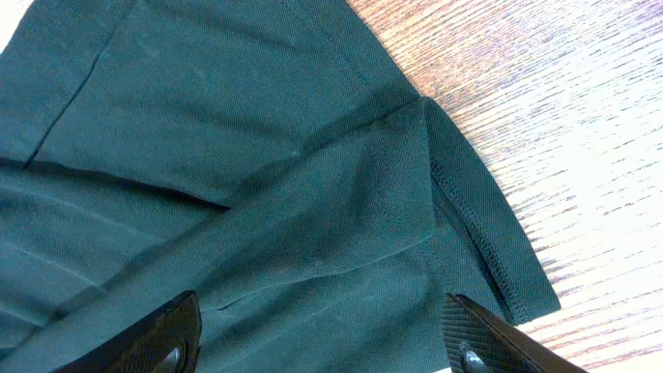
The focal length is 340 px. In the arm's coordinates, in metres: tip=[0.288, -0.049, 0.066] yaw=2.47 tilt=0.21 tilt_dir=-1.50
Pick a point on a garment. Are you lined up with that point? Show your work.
Garment: pixel (235, 166)
Spot straight below the gripper: (350, 219)
Error right in the image ~ -0.060 m
Error up in the image ~ 0.021 m
Image right, in the arm's axes = (cos(yaw), sin(yaw)) = (cos(2.47), sin(2.47)) = (-0.783, 0.622)
Image up, in the arm's axes = (-sin(yaw), cos(yaw)) = (-0.622, -0.783)
Move = error right * image right + error up * image up = -0.060 * (-0.783, 0.622) + 0.021 * (-0.622, -0.783) = (0.034, -0.054) m
Target = tip + move = (0.288, -0.049) + (0.034, -0.054) = (0.322, -0.103) m
Distance to move = sqrt(0.034**2 + (-0.054)**2) = 0.064 m
Lined up (within 0.02 m)? 0.064 >= 0.02, so no
